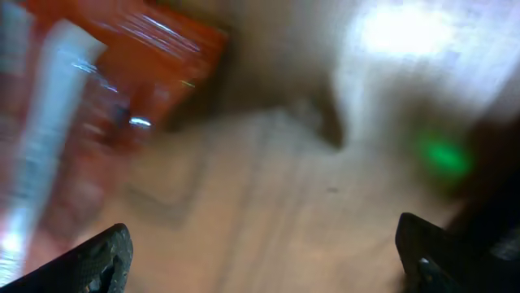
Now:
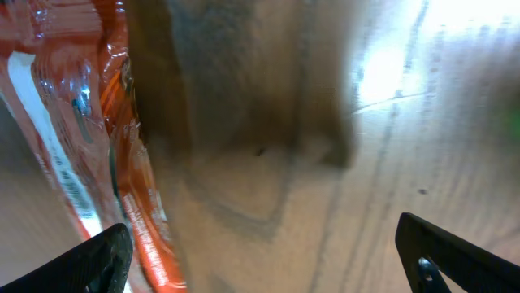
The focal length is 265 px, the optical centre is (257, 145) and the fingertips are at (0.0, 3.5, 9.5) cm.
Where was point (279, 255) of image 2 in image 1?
[188, 244]
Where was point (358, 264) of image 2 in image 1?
[267, 258]
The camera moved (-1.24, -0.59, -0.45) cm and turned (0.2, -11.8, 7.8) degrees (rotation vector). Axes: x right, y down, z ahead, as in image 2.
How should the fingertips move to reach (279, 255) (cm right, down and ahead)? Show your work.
Same point in image 1: (188, 244)
Lens distortion: small
With the camera's turn undone = (188, 244) rotated by (-0.2, 11.8, -7.8) degrees = (257, 247)
Parallax in x = 257 - 279 = -22 px
Pixels from centre = 257 - 257 = 0 px
Depth = (focal length * move right - pixels from centre * move ahead) / parallax = (265 * (-1.24) - 0 * (-0.45)) / (-22) = (-328.6 - 0) / (-22) = -328.6 / (-22) = 14.9 cm
Right of the camera = (x - centre x) * depth / focal length = (279 - 257) * 14.9 / 265 = 1.2 cm
Down from the camera = (y - centre y) * depth / focal length = (255 - 145) * 14.9 / 265 = 6.2 cm
From the fingertips = (right, down, depth) - fingertips = (1.2, 6.2, 14.9) - (0.0, 3.5, 9.5) = (1.2, 2.7, 5.4) cm
Between the fingers? no
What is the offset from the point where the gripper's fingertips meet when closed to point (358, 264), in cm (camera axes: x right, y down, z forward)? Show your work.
Same point in image 1: (267, 258)
Lens distortion: small
With the camera's turn undone = (267, 258) rotated by (-0.2, 11.8, -7.8) degrees = (339, 257)
Parallax in x = 339 - 358 = -19 px
Pixels from centre = 339 - 257 = 82 px
Depth = (focal length * move right - pixels from centre * move ahead) / parallax = (265 * (-1.24) - 82 * (-0.45)) / (-19) = (-328.6 - (-36.9)) / (-19) = -291.7 / (-19) = 15.4 cm
Right of the camera = (x - centre x) * depth / focal length = (358 - 257) * 15.4 / 265 = 5.9 cm
Down from the camera = (y - centre y) * depth / focal length = (264 - 145) * 15.4 / 265 = 6.9 cm
From the fingertips = (right, down, depth) - fingertips = (5.9, 6.9, 15.4) - (0.0, 3.5, 9.5) = (5.9, 3.4, 5.9) cm
Between the fingers? no
